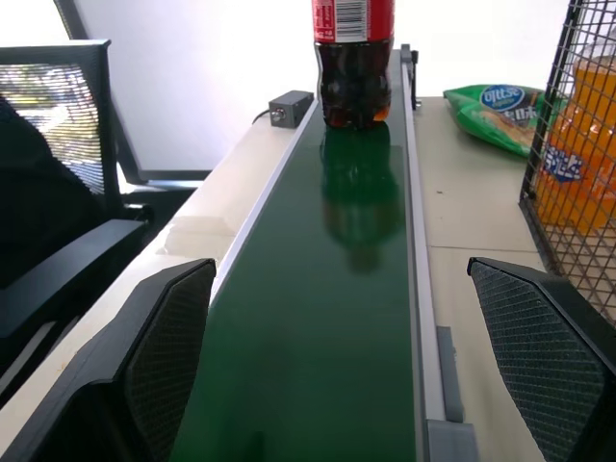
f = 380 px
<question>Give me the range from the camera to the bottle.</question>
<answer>It's roughly 28.7 cm from the lens.</answer>
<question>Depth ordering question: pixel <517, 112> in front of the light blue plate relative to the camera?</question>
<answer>I don't see any light blue plate in this image.</answer>
